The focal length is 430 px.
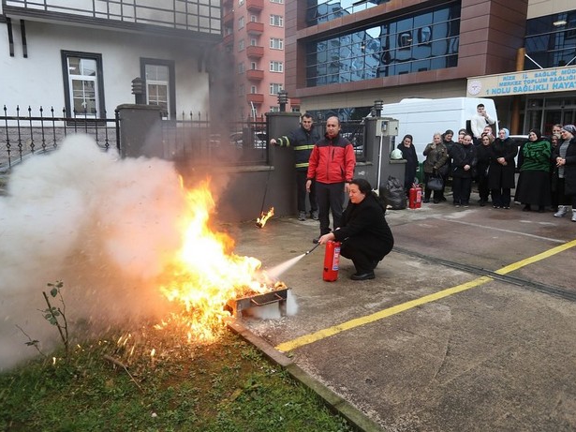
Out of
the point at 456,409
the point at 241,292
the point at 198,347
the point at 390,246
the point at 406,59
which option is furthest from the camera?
the point at 406,59

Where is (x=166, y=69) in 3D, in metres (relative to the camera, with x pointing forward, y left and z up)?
(11.29, 3.18, 3.82)

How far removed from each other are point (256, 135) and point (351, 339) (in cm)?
597

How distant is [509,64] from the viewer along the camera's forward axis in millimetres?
22152

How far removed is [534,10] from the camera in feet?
73.2

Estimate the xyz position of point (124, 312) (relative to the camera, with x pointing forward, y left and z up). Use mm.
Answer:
(4002, 1519, -894)

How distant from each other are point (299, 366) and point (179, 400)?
93cm

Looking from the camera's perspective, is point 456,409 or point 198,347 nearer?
point 456,409

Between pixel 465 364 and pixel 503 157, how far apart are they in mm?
8189

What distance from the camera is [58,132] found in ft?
32.9

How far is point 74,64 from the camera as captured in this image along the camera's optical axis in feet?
38.9

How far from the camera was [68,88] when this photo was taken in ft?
38.6

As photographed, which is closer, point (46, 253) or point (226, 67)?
point (46, 253)

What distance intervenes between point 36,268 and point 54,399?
1.03 metres

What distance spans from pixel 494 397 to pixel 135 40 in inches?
470

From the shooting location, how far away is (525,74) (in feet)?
65.9

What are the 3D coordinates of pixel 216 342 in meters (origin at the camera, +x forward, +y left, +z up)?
(3.76, 0.62, -1.10)

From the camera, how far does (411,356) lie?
361 cm

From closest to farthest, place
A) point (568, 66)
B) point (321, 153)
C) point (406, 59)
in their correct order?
1. point (321, 153)
2. point (568, 66)
3. point (406, 59)

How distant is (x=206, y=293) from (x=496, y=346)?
271 centimetres

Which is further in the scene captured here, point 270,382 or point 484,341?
point 484,341

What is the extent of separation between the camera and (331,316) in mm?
4369

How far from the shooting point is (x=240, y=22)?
1646 centimetres
